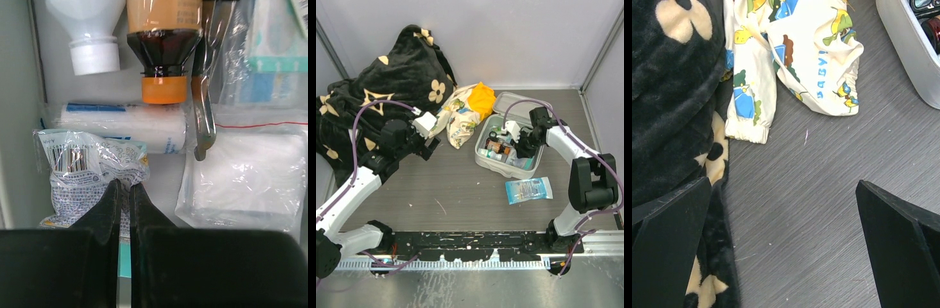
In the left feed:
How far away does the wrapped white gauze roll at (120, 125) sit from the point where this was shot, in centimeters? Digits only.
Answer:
15.9
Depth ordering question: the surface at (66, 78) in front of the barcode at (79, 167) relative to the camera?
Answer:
Nope
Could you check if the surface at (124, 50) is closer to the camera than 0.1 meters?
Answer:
Nope
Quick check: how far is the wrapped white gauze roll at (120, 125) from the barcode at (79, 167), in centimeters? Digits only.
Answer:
3.9
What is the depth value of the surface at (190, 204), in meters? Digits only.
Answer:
0.203
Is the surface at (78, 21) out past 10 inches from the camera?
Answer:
Nope
